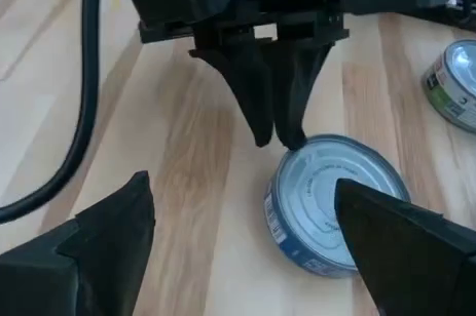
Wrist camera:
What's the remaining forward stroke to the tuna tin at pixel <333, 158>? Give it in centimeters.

9.7 cm

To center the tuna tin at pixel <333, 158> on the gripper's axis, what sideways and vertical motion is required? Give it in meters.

0.062 m to the right / 0.034 m down

